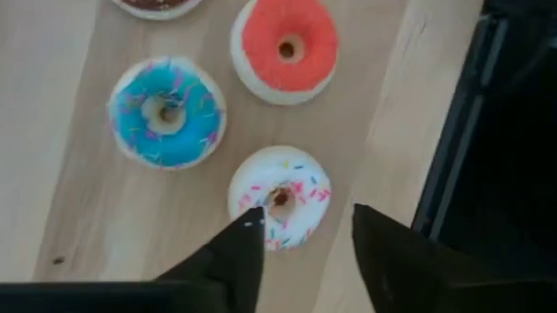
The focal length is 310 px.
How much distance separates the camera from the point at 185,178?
0.15 m

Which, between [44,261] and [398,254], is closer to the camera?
[398,254]

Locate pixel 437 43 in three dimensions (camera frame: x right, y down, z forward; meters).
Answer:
(0.087, -0.062, 0.166)

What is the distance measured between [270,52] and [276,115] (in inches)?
1.34

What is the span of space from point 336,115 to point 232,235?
10.1 cm

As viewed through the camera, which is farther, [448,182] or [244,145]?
[448,182]

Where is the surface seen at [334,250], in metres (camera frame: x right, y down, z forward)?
(0.032, 0.053, 0.171)

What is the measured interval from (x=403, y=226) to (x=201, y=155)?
0.09m

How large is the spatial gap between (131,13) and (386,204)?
0.16 m

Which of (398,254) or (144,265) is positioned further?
(144,265)

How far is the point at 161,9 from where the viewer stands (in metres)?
0.12

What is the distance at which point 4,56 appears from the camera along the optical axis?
0.420ft

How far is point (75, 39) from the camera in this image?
132 millimetres

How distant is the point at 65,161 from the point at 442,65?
7.83 inches

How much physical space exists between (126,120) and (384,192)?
0.14 m

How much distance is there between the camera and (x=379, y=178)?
17.0 centimetres

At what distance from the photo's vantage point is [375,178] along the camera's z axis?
0.17m

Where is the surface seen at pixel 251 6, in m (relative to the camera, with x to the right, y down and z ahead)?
(-0.012, -0.063, 0.129)

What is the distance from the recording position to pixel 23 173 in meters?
0.14

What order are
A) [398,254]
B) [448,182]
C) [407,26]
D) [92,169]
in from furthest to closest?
[448,182], [407,26], [92,169], [398,254]

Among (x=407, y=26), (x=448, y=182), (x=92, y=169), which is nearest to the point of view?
(x=92, y=169)

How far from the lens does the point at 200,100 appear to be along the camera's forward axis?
0.427 ft

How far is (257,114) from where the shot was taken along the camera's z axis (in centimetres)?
15.2
